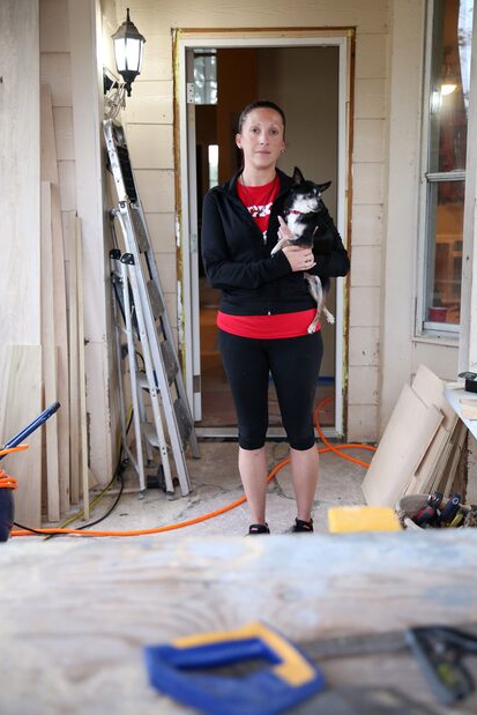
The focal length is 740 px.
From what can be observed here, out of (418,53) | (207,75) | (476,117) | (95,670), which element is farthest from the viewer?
(207,75)

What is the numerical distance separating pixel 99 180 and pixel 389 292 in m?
1.70

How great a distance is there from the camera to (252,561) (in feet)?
3.26

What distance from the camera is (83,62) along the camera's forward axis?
3351 millimetres

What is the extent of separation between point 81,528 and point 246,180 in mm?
1658

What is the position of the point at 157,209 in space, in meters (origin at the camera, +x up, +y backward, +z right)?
(0.85, -4.21, -0.46)

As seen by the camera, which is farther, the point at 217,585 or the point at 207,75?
the point at 207,75

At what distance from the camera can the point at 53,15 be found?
10.9 feet

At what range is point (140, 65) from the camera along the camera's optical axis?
3616 mm

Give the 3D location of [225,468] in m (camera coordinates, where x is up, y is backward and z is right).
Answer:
(-0.61, -4.03, -0.07)

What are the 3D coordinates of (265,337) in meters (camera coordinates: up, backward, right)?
(0.07, -2.60, 0.09)

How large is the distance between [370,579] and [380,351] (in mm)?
3414

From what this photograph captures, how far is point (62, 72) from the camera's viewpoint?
11.1 feet

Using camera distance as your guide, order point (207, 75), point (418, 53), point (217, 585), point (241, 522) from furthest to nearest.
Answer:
point (207, 75), point (418, 53), point (241, 522), point (217, 585)

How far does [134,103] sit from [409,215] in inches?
64.8

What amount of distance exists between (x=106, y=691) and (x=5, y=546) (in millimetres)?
383

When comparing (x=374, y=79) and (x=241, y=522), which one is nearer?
(x=241, y=522)

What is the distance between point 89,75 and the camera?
3.36m

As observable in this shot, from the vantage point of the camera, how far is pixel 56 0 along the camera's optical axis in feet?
10.9

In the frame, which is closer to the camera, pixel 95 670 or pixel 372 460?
pixel 95 670

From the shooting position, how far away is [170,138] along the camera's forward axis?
13.6ft

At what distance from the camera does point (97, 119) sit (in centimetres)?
340

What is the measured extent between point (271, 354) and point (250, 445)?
0.39m
